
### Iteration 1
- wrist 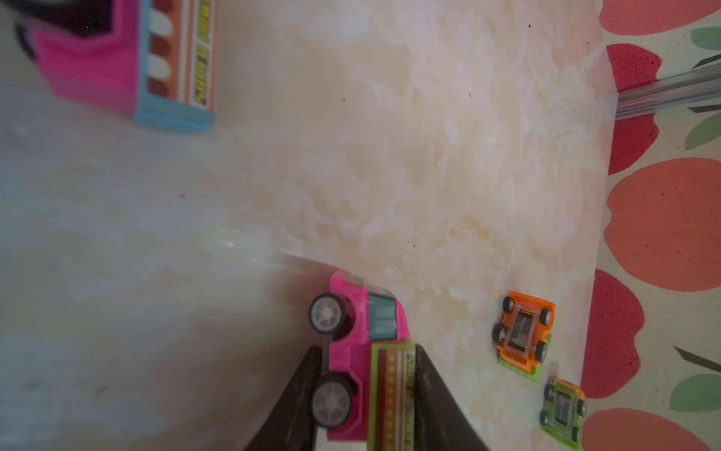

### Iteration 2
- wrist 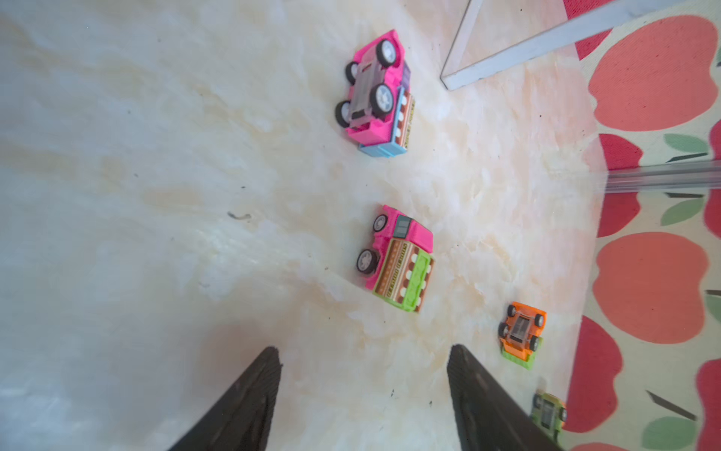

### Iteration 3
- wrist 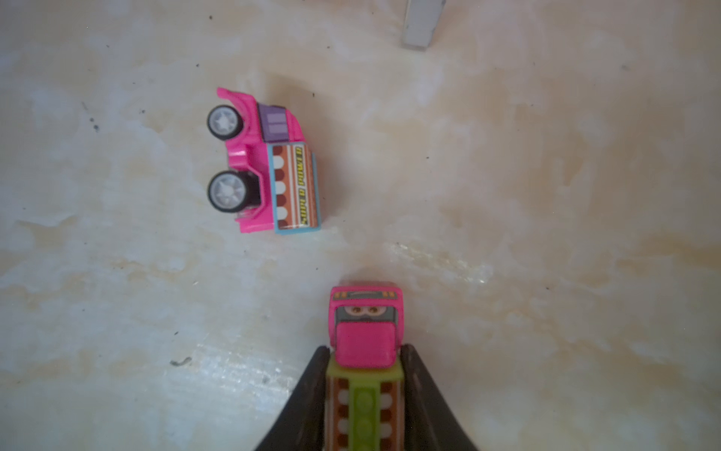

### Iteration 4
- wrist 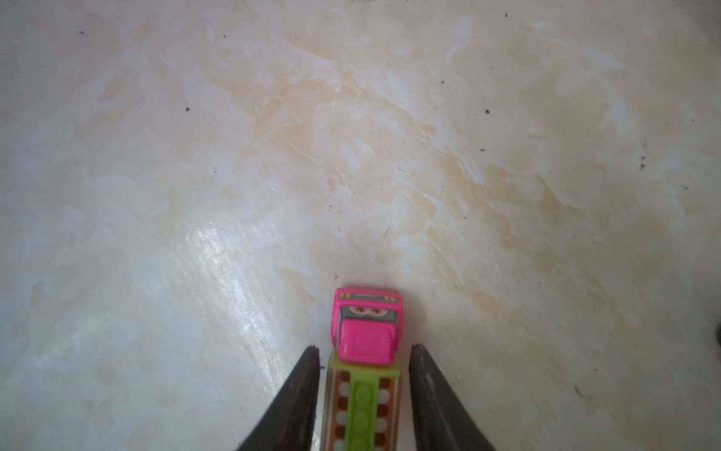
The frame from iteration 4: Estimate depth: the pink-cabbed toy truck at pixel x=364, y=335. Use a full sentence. The camera sees the pink-cabbed toy truck at pixel x=364, y=335 at a depth of 90 mm.
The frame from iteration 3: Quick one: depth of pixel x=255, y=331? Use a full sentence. Pixel x=255, y=331 is at a depth of 111 mm.
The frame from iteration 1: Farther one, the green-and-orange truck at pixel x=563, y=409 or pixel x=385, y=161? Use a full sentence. Between pixel x=385, y=161 and the green-and-orange truck at pixel x=563, y=409, the one that lies farther from the camera is the green-and-orange truck at pixel x=563, y=409.
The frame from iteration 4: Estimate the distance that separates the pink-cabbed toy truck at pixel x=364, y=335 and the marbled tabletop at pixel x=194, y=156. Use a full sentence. The estimated distance from the marbled tabletop at pixel x=194, y=156 to the pink-cabbed toy truck at pixel x=364, y=335 is 112 mm.
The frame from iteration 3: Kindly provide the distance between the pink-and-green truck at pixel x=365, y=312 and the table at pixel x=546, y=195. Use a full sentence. The actual distance between the pink-and-green truck at pixel x=365, y=312 and the table at pixel x=546, y=195 is close to 94 mm.
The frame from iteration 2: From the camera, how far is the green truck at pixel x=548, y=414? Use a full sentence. The camera sees the green truck at pixel x=548, y=414 at a depth of 299 mm.
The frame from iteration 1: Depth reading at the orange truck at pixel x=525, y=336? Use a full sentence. Looking through the camera, the orange truck at pixel x=525, y=336 is about 179 mm away.
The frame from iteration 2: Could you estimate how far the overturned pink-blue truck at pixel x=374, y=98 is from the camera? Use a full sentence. The overturned pink-blue truck at pixel x=374, y=98 has a depth from the camera of 118 mm.
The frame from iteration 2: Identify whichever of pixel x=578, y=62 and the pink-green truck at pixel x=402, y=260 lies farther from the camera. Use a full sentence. Comparing how far pixel x=578, y=62 and the pink-green truck at pixel x=402, y=260 are from the camera, the farther is pixel x=578, y=62.
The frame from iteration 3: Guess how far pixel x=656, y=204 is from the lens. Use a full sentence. The estimated depth of pixel x=656, y=204 from the camera is 112 mm.
